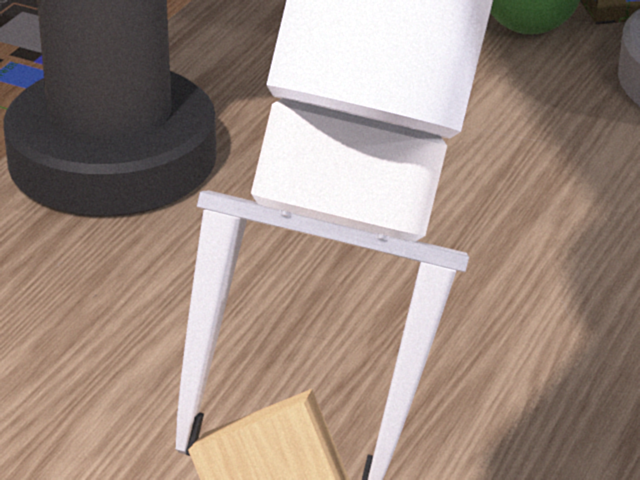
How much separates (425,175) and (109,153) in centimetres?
41.8

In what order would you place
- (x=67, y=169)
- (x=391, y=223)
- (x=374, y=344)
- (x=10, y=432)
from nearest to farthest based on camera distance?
(x=391, y=223)
(x=10, y=432)
(x=374, y=344)
(x=67, y=169)

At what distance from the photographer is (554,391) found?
35.15 inches

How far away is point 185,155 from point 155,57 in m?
0.057

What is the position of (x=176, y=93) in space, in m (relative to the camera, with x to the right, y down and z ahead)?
(-0.084, -0.086, 1.058)

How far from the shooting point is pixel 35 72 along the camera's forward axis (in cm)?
269.5

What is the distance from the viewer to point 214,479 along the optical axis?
2.008 feet

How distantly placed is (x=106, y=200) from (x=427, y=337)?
16.73 inches

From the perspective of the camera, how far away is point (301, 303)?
95.0cm

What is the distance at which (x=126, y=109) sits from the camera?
3.290 ft

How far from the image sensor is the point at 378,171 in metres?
0.613

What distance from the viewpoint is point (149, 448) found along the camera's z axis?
2.808 ft

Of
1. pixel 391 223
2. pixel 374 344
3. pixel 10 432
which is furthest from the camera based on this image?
pixel 374 344

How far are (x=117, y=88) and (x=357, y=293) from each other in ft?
0.577

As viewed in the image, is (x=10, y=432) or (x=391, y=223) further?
(x=10, y=432)

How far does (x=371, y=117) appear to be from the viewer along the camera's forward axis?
1.967ft

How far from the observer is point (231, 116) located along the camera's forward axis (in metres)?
1.104

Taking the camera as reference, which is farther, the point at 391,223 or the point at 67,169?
the point at 67,169

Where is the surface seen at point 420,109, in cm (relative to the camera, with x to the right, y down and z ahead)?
(3.3, -4.3, 59.7)

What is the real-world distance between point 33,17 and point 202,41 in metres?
1.711

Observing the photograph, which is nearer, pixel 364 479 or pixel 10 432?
pixel 364 479

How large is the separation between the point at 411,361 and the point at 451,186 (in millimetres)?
438

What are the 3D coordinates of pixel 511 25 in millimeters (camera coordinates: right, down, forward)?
(124, -139, 1173)
